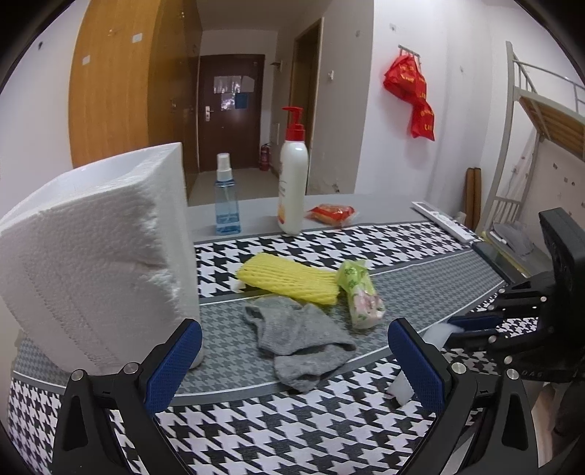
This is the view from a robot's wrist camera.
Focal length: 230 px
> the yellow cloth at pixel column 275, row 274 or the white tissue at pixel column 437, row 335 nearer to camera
the white tissue
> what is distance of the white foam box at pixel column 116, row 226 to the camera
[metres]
0.082m
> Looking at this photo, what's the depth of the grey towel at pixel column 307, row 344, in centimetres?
18.0cm
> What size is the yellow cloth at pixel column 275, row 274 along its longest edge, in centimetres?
10.9cm
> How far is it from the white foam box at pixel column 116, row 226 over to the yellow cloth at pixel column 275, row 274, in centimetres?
18.2cm
